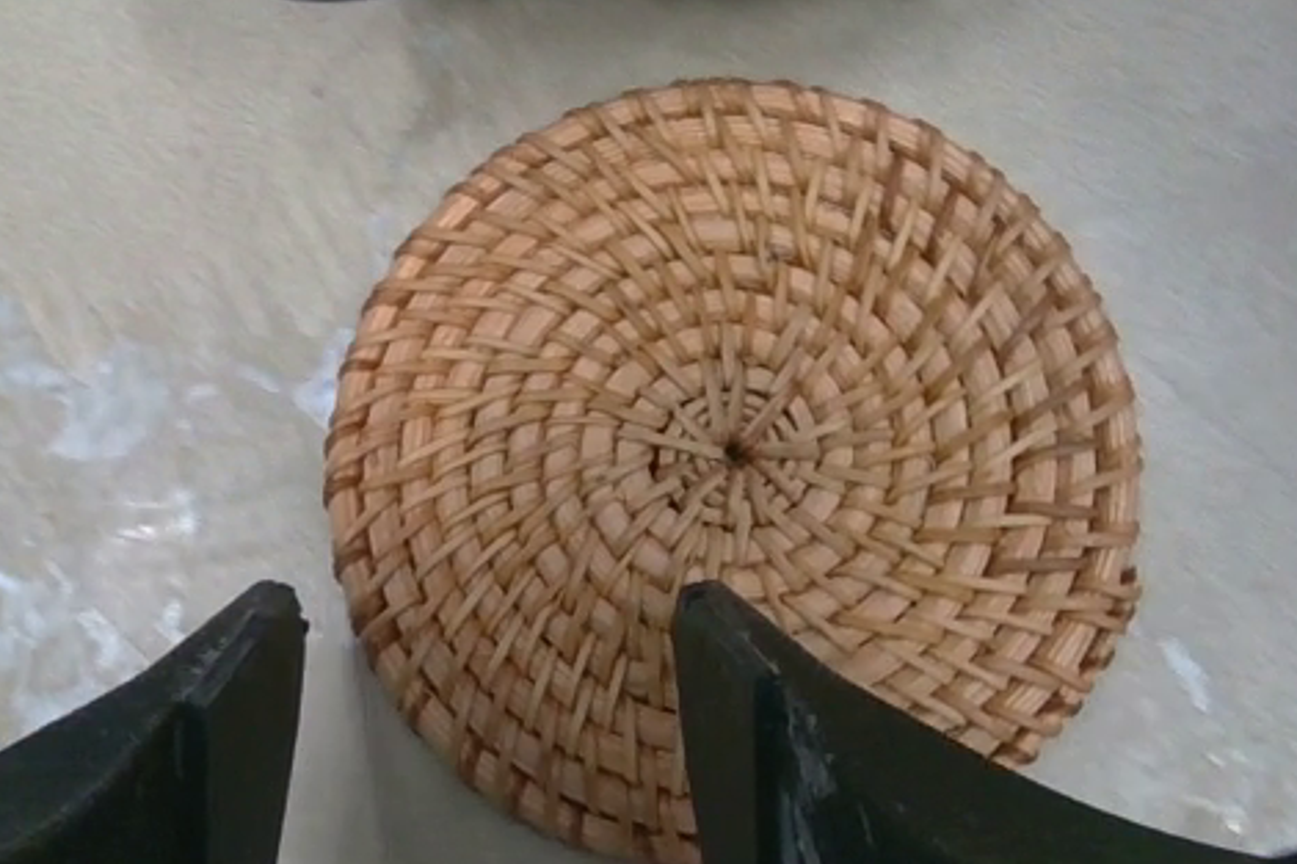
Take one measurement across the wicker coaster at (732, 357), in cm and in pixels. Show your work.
Actual size ≈ 10.6 cm
Edges: (341, 575), (1112, 342)
Apparent size = sqrt((1112 - 341)^2 + (575 - 342)^2) = 805 px
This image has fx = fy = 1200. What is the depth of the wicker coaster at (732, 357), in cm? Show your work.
Depth = focal length * actual size / apparent size = 1200 * 10.6 / 805 = 15.8 cm
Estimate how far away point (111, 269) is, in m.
0.18
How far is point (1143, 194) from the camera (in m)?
0.16
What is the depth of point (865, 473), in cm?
15.6
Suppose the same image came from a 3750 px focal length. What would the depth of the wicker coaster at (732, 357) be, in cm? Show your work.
Depth = focal length * actual size / apparent size = 3750 * 10.6 / 805 = 49.4 cm
